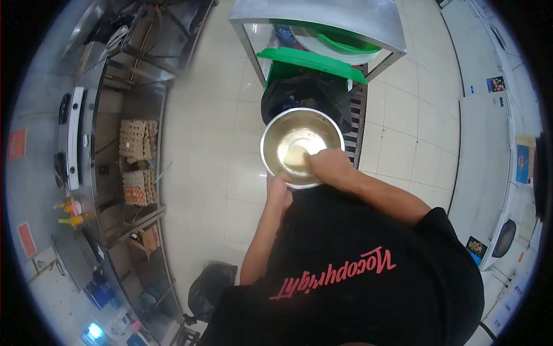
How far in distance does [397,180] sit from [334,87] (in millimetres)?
1079

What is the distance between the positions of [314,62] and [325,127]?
21.5 cm

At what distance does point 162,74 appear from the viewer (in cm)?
108.9

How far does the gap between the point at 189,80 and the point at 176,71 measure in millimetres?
168

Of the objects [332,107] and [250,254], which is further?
[332,107]

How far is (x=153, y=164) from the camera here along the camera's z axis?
1.383 metres

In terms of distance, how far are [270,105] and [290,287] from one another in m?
0.729

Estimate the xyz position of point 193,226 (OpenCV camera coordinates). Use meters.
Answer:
(-0.813, 0.480, 1.558)

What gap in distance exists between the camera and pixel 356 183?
35.2 centimetres

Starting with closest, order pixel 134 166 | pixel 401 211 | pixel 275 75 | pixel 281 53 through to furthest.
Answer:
pixel 401 211 < pixel 281 53 < pixel 275 75 < pixel 134 166

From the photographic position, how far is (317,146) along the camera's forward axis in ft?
1.816

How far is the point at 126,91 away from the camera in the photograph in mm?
1266

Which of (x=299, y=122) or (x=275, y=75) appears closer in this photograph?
(x=299, y=122)

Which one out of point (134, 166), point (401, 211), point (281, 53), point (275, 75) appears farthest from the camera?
point (134, 166)

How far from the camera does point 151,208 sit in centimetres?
129.4

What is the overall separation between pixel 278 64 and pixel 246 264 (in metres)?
0.811

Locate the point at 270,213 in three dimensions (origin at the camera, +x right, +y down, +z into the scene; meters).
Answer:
(-0.016, 0.090, 0.443)

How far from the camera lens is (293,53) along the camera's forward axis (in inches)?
18.16

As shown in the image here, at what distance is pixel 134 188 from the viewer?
1156 millimetres

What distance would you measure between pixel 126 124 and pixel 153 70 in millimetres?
513

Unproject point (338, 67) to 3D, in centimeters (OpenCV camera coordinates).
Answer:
(18.9, -33.8, 44.5)

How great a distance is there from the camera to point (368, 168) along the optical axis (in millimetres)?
1304
